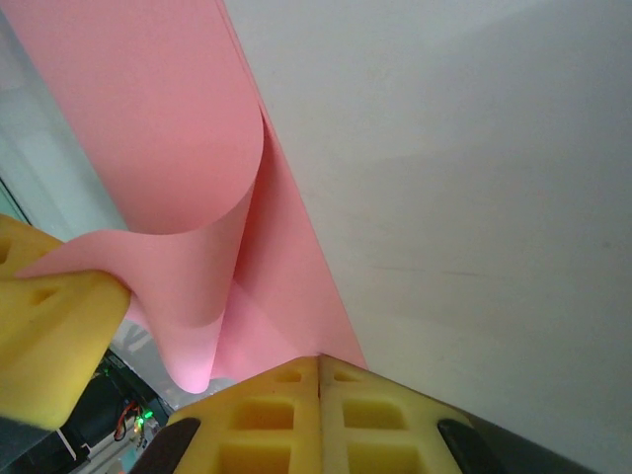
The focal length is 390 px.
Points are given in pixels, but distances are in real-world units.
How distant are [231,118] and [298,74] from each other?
0.066 ft

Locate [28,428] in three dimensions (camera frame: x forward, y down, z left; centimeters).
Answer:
(9.5, 4.7, 7.0)

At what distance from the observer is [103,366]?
0.44m

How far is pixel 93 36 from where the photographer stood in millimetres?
94

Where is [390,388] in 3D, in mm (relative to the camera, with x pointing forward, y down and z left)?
(75, 29, -15)

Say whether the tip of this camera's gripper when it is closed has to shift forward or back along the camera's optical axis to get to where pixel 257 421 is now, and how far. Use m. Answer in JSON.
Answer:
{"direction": "back", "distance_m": 0.021}

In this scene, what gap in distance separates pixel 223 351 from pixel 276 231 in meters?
0.08

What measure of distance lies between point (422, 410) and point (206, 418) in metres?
0.04

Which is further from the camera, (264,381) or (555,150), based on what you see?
(264,381)

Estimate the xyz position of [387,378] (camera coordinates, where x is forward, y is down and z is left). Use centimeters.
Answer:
(7.8, 2.9, -1.5)

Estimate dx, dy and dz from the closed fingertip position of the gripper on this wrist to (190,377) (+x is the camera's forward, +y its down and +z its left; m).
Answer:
(0.037, 0.014, 0.043)

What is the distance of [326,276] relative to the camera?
7.4 cm

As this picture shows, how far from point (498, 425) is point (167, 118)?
0.292 feet

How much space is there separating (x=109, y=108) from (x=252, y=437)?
96 mm

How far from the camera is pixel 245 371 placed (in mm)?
135

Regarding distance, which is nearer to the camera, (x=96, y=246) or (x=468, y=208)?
(x=468, y=208)

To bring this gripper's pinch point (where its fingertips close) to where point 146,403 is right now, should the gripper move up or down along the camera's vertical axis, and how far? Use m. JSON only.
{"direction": "down", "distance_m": 0.144}

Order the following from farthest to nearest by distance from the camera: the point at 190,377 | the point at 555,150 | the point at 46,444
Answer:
the point at 46,444 → the point at 190,377 → the point at 555,150

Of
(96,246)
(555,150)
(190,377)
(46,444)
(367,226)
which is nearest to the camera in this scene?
(555,150)

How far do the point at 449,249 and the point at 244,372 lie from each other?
0.10m

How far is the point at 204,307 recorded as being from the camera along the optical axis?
9.7 centimetres

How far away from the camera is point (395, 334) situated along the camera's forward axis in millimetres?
69

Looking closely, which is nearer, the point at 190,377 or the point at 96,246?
the point at 96,246

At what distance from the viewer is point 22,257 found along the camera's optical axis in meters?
0.10

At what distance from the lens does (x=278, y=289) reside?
8.9 cm

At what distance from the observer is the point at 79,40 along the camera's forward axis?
102mm

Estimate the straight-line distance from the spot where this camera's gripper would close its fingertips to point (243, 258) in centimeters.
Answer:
3.4
